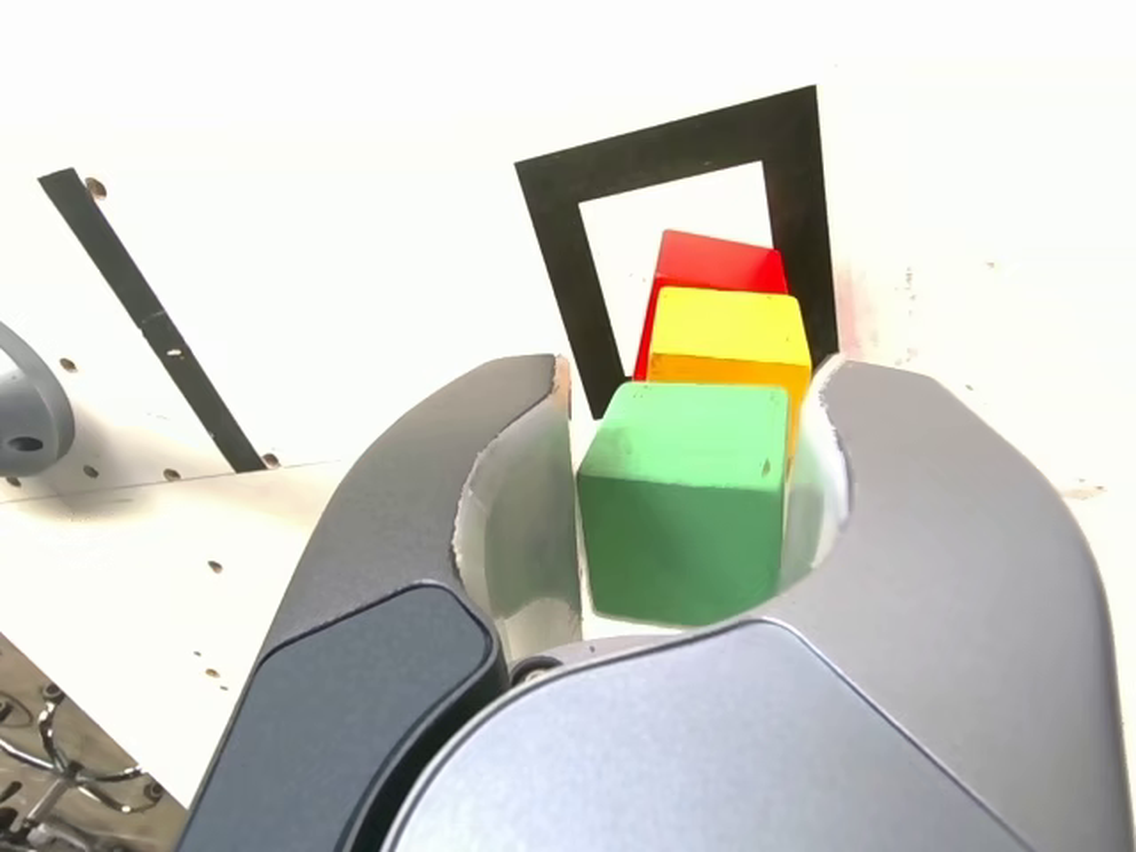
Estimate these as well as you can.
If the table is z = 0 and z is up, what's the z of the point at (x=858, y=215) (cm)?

0.0 centimetres

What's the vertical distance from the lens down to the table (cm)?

23.6 centimetres

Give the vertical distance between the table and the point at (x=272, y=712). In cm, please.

20.5 centimetres

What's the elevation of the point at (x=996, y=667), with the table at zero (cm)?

19.5 centimetres

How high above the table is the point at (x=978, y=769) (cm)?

20.4 centimetres

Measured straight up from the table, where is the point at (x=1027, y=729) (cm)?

20.0 centimetres

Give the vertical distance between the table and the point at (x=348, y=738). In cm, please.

20.6 centimetres

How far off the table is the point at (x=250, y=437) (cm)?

0.0 centimetres

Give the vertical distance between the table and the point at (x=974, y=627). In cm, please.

19.1 centimetres

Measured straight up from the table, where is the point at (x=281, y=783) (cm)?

21.0 centimetres

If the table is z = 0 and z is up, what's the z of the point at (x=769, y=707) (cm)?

20.1 centimetres

